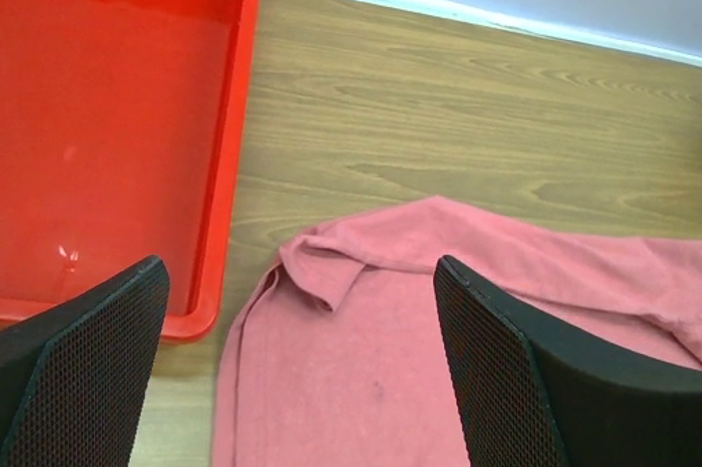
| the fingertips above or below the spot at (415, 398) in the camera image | above |
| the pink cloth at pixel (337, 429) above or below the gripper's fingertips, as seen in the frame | below |
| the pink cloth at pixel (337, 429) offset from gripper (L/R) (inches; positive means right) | +0.7 |
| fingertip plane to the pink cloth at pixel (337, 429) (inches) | 1.4 |
